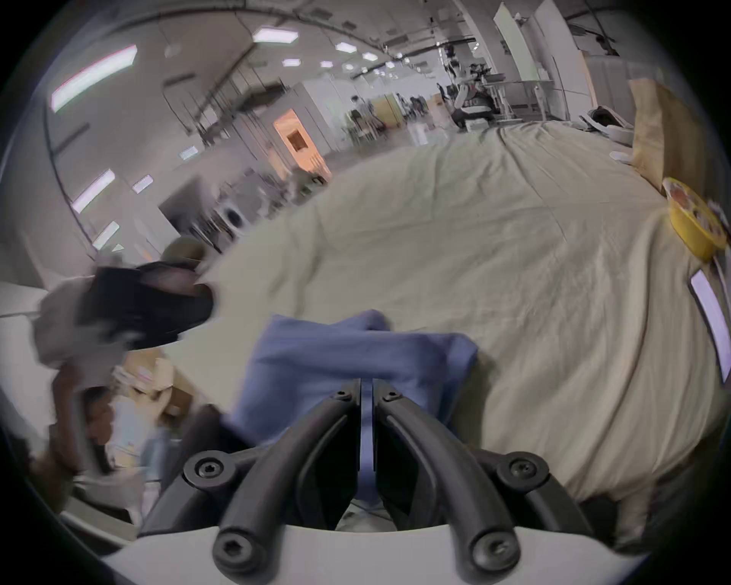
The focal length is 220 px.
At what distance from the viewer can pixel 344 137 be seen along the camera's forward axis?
18.710 ft

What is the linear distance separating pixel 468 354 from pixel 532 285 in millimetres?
119

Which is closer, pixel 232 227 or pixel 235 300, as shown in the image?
pixel 235 300

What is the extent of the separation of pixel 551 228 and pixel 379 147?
508.9 centimetres

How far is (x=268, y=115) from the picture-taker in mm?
5304

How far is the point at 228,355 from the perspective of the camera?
0.341 m

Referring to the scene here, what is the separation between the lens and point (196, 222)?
551.1cm

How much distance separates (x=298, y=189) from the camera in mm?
939

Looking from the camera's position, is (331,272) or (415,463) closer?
(415,463)

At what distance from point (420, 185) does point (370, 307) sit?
1.190 feet

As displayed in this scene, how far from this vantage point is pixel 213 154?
5021 mm

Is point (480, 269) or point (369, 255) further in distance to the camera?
point (369, 255)

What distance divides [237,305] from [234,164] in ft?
26.044

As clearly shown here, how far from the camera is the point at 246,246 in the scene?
85.6 cm

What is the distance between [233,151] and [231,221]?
18.267ft

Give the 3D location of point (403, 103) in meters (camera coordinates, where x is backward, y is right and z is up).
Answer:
(-4.699, 1.121, 5.557)

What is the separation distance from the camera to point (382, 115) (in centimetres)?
507.3

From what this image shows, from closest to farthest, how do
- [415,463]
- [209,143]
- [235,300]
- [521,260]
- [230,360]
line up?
[415,463] < [521,260] < [230,360] < [235,300] < [209,143]

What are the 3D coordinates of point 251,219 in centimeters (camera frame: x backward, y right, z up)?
(-236.0, -141.8, 91.7)

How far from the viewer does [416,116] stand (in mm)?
4900

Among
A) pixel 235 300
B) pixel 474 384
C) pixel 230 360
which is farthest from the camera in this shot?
pixel 235 300

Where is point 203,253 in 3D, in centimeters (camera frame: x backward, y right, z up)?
(-145.5, -133.8, 32.4)

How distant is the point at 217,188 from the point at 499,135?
2985mm
